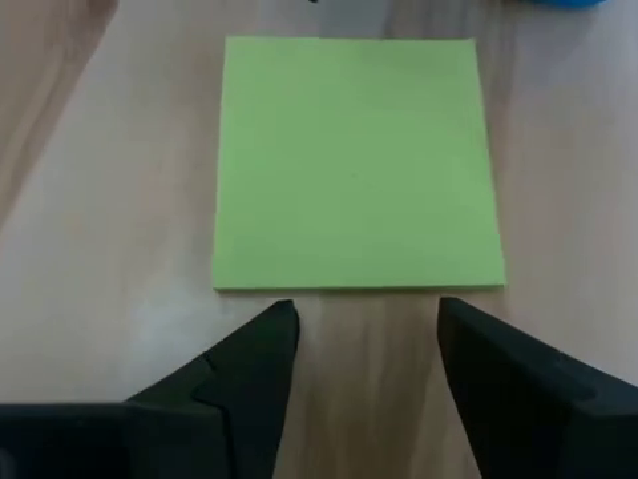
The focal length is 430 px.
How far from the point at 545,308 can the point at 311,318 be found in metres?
0.068

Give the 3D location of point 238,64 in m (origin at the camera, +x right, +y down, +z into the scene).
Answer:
(-0.025, -0.055, 0.135)

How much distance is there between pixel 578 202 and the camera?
0.442 feet

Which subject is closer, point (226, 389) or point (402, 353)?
point (226, 389)

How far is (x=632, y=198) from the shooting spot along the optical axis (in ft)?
0.448

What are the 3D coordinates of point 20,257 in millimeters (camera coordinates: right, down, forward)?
(-84, 5, 120)

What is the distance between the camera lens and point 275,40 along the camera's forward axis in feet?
0.456

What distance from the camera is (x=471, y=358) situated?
85 mm

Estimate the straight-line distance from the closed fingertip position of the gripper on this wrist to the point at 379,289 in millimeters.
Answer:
13

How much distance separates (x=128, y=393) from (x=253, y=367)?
0.059m

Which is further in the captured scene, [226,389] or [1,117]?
[1,117]

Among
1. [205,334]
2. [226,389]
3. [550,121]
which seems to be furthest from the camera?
[550,121]

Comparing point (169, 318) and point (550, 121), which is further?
point (550, 121)

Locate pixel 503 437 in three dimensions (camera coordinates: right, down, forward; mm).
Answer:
(32, 34, 74)

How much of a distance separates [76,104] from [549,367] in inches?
5.78

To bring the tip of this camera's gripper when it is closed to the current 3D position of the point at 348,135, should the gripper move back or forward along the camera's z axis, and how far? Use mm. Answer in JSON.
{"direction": "forward", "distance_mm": 21}

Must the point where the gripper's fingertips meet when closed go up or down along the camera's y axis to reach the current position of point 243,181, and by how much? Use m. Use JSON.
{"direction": "up", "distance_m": 0.037}

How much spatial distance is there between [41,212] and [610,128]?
18.2 centimetres

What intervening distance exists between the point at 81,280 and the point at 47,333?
0.016m

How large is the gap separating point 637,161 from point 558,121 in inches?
1.13

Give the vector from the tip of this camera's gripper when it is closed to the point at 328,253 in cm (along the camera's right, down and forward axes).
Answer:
(-0.8, -1.6, 1.0)

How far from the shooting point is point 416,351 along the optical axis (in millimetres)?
117

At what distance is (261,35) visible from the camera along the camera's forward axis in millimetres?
147

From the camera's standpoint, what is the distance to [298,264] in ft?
0.386

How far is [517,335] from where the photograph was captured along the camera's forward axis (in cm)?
8.2

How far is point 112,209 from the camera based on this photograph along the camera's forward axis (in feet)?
0.413

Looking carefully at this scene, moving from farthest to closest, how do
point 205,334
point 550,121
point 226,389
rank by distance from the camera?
point 550,121 → point 205,334 → point 226,389
